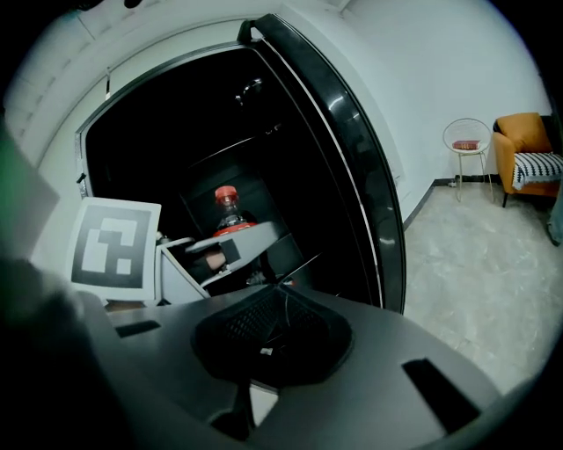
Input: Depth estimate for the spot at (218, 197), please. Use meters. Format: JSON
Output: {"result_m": 0.170}
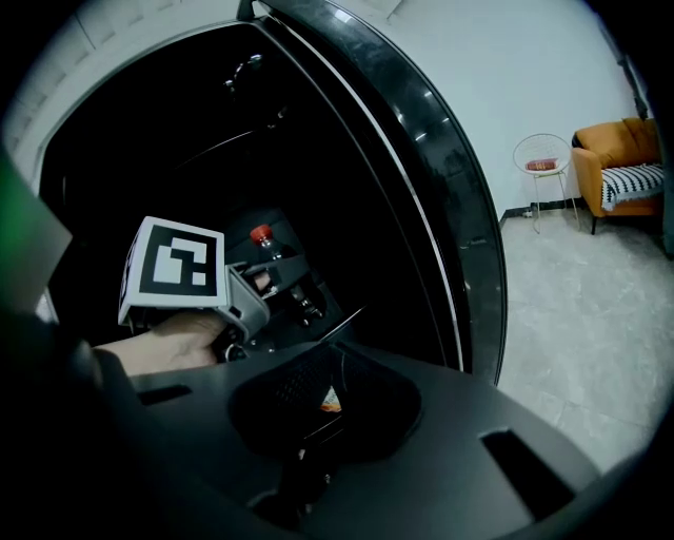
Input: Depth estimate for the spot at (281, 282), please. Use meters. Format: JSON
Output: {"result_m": 0.162}
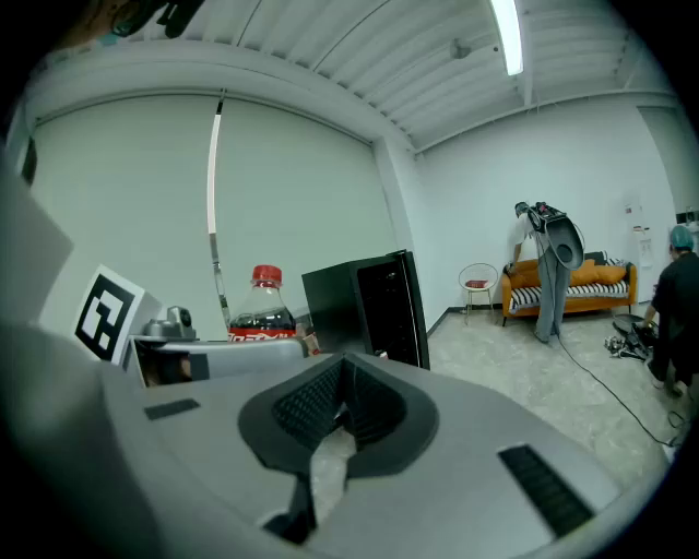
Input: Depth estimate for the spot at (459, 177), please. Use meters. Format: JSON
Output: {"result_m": 1.973}
